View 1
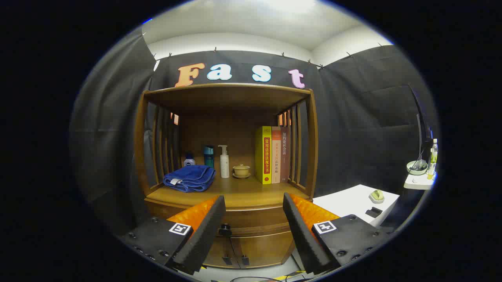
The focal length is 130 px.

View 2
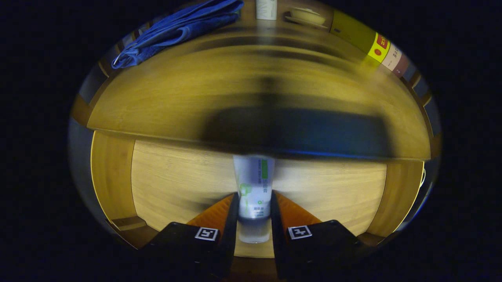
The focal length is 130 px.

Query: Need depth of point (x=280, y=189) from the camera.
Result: 14.6cm
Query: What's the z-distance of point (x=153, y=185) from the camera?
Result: 15.8cm
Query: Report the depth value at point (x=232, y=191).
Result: 14.7cm
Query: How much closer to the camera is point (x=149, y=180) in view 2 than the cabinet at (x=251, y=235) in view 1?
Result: 15.3cm
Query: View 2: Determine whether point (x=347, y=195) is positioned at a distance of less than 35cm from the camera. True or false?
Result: true
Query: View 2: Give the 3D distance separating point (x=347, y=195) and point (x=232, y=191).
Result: 16.6cm
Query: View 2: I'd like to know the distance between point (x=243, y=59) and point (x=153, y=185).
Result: 25.8cm
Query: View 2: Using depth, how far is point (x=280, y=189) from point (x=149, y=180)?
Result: 21.0cm
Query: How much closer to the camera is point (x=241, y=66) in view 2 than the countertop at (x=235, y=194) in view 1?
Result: 28.7cm
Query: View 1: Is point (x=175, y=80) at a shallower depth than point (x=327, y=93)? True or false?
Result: true
